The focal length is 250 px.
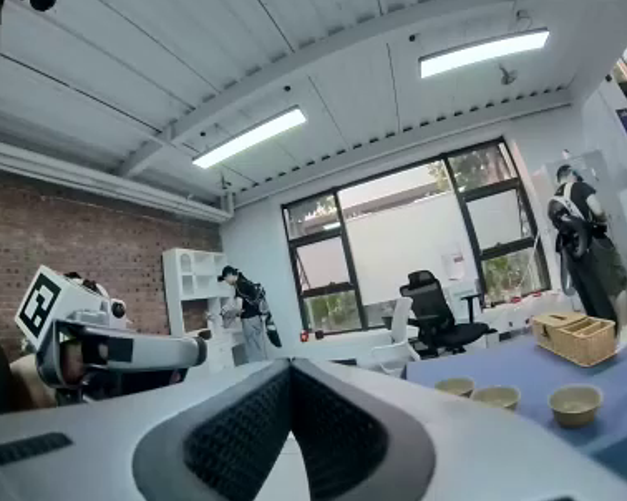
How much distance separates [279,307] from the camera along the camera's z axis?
12.939ft

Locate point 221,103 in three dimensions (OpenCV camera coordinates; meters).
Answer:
(-0.790, -1.287, 1.900)

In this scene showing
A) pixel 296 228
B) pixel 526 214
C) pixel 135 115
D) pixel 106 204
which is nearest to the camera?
pixel 135 115

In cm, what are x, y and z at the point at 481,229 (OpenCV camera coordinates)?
(234.8, -27.2, 316.5)

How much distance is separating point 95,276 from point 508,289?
16.659ft

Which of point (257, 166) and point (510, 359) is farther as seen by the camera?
point (257, 166)

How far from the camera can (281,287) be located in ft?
13.04

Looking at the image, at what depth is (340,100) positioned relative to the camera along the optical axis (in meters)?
2.42

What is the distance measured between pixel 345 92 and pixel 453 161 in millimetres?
2041

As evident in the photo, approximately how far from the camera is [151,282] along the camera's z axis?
2.83 m

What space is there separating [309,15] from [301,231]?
10.154ft

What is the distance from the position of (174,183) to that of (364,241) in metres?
2.98

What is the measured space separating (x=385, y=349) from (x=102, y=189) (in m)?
3.26

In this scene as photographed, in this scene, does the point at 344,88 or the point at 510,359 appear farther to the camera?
the point at 344,88

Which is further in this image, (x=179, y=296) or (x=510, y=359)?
(x=179, y=296)

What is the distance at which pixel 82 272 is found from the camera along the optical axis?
2.02 meters

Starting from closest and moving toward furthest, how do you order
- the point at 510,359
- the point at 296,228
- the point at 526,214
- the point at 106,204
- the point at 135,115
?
the point at 510,359, the point at 135,115, the point at 106,204, the point at 526,214, the point at 296,228

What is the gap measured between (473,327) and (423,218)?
1.74 meters

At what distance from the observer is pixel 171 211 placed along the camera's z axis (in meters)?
3.40

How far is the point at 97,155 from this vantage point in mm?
2181

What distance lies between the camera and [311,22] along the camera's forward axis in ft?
4.73

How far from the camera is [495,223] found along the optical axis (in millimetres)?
3107

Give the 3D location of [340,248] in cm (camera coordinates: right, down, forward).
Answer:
(42.9, -3.9, 389.6)
